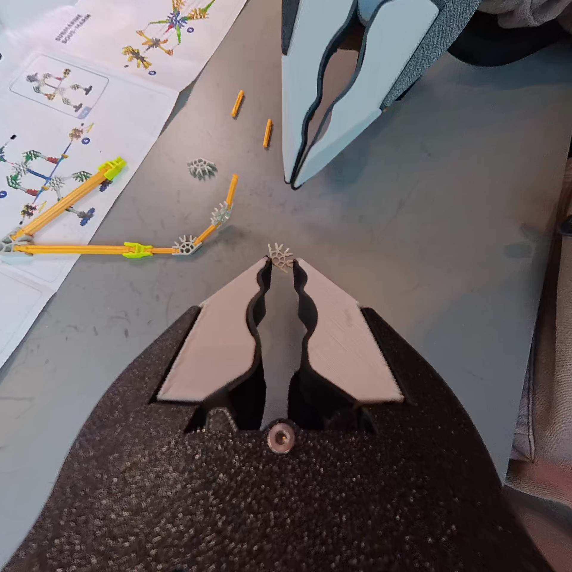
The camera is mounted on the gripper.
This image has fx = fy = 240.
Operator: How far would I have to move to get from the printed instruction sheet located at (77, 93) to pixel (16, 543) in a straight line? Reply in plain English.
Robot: The Euclidean distance from the printed instruction sheet located at (77, 93) to pixel (16, 543) measures 32.7 centimeters.
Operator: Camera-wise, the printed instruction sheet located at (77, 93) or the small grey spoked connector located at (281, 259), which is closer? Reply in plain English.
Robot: Of the two, the printed instruction sheet located at (77, 93) and the small grey spoked connector located at (281, 259), the one nearest the camera is the small grey spoked connector.
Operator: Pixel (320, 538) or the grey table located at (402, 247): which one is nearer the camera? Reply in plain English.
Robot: Of pixel (320, 538) and the grey table located at (402, 247), the lower depth value goes to pixel (320, 538).
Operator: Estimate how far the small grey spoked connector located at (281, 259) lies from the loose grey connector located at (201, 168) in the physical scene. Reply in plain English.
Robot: The vector from the loose grey connector located at (201, 168) to the small grey spoked connector located at (281, 259) has a length of 11.1 centimeters.
